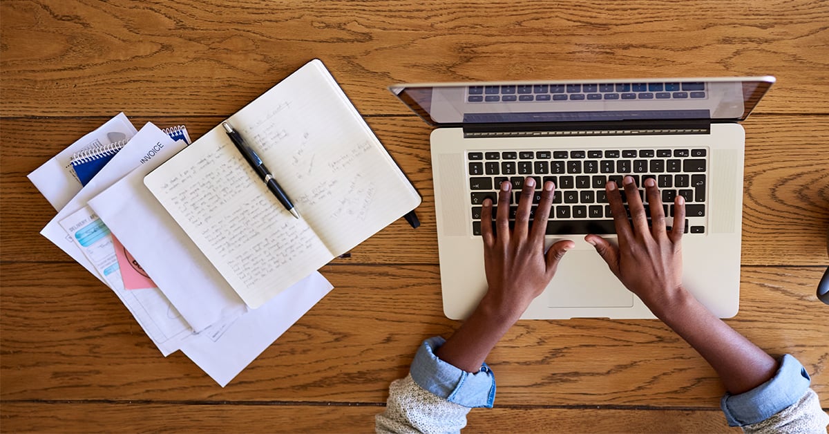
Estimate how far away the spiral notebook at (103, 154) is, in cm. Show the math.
Edges: (71, 172), (186, 127)
Physical span across the line of sight ≈ 18.1 cm
Span in pixels = sqrt((186 - 71)^2 + (172 - 127)^2) = 123 px
Focal length ≈ 600 px
Distance from the camera = focal length * physical span / span in pixels = 600 * 18.1 / 123 = 88.3 cm
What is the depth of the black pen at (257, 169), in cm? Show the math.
Edges: (223, 122), (299, 218)
Physical span across the line of sight ≈ 17.5 cm
Span in pixels = sqrt((299 - 223)^2 + (218 - 122)^2) = 122 px
Distance from the camera = focal length * physical span / span in pixels = 600 * 17.5 / 122 = 86.1 cm
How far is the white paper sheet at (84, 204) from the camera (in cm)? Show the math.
Edges: (147, 123), (147, 288)
Physical span across the line of sight ≈ 24.2 cm
Span in pixels = 288 - 123 = 165 px
Distance from the camera = focal length * physical span / span in pixels = 600 * 24.2 / 165 = 88.0 cm
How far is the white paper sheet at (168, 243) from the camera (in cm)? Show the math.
Edges: (123, 177), (213, 324)
Physical span across the line of sight ≈ 25.8 cm
Span in pixels = sqrt((213 - 123)^2 + (324 - 177)^2) = 172 px
Distance from the camera = focal length * physical span / span in pixels = 600 * 25.8 / 172 = 90.0 cm
